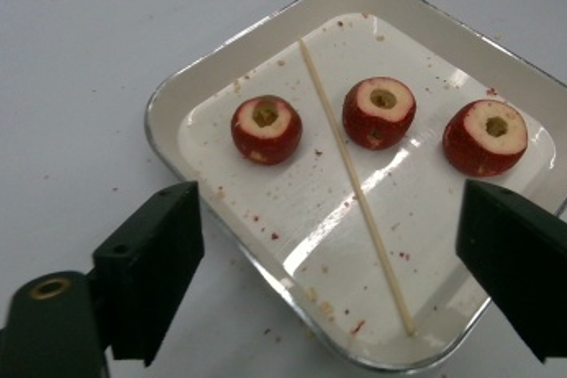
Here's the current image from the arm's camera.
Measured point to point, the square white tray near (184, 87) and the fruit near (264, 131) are 4.8 centimeters apart.
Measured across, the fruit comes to 2.8 centimeters.
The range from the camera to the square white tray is 16.0 centimeters.
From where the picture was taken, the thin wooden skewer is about 14.7 centimeters away.
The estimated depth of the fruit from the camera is 14.0 centimeters.
